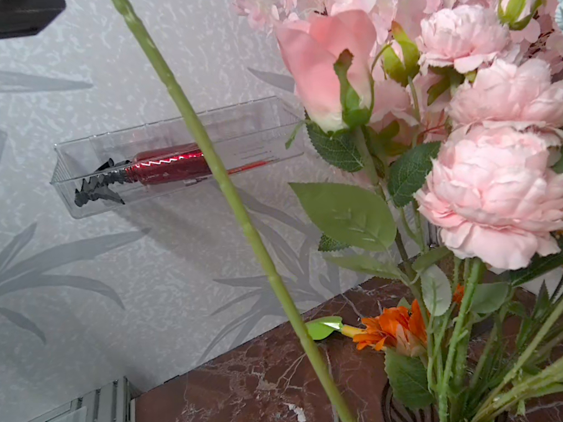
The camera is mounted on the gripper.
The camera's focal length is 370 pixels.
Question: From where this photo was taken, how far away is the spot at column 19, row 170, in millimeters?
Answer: Approx. 645 mm

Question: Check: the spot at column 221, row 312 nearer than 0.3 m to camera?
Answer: No

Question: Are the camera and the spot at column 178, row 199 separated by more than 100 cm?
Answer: No

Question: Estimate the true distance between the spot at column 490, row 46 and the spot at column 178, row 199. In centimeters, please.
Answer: Approx. 59.1 cm

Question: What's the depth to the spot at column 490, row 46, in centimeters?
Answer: Approx. 22.2 cm

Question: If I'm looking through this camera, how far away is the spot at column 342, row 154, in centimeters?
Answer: Approx. 23.4 cm

